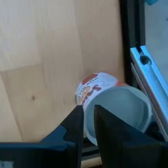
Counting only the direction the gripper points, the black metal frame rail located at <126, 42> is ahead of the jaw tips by 8 centimeters.
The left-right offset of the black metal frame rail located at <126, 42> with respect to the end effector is 5 centimeters to the right.
